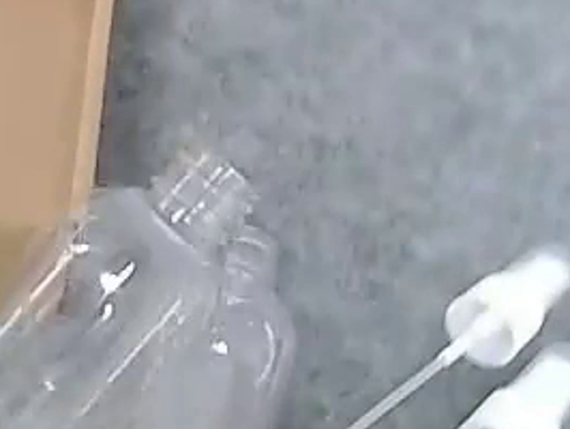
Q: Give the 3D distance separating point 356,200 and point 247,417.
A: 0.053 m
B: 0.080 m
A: B: 0.080 m
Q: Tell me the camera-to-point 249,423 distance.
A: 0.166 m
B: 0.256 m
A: B: 0.256 m
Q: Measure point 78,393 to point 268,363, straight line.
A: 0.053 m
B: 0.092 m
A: A: 0.053 m
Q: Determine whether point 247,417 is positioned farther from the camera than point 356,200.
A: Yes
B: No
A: B: No
